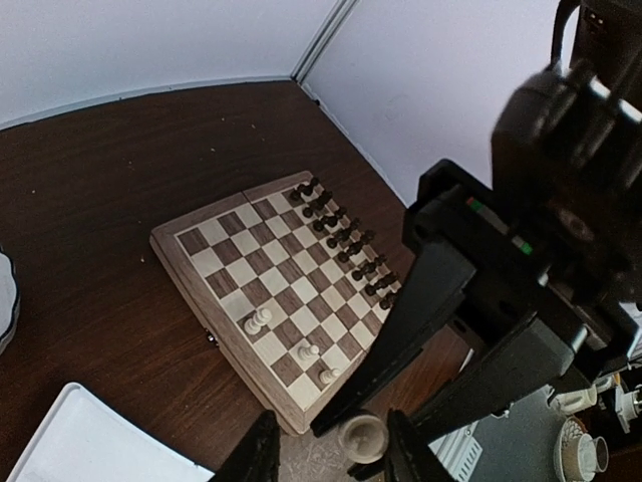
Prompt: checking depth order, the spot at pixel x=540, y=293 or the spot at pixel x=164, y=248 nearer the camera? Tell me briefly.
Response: The spot at pixel x=540, y=293 is the nearer one.

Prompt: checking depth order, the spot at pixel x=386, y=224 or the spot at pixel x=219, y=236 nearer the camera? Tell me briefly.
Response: The spot at pixel x=219, y=236 is the nearer one.

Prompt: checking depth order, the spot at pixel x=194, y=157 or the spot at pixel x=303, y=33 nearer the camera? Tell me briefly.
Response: The spot at pixel x=194, y=157 is the nearer one.

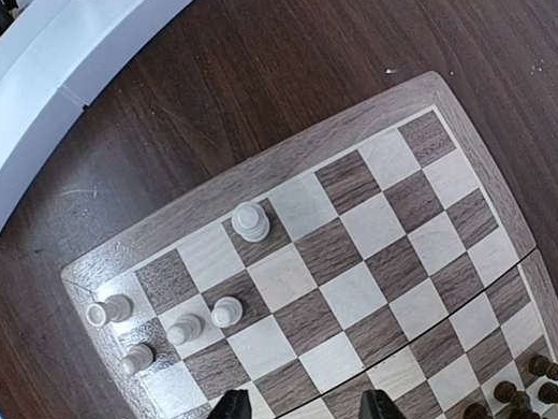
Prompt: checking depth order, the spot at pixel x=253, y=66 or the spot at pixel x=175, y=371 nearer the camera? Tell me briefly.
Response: The spot at pixel x=175, y=371 is the nearer one.

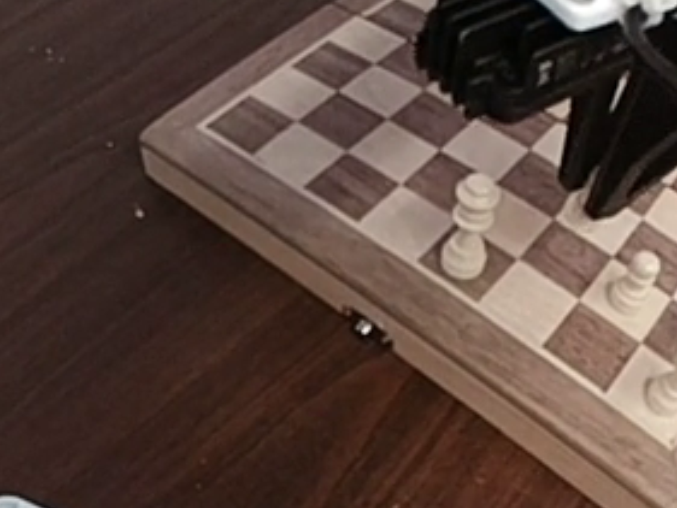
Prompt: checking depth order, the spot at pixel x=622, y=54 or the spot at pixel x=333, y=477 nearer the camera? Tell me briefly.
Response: The spot at pixel x=622, y=54 is the nearer one.

